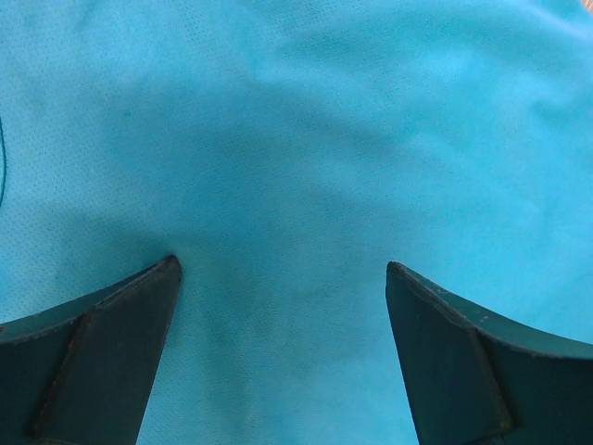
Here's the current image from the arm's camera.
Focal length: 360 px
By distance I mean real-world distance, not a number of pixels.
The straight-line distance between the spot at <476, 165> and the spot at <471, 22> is 69 mm.
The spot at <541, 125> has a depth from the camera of 198 mm.
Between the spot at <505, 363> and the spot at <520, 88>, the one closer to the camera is the spot at <505, 363>.
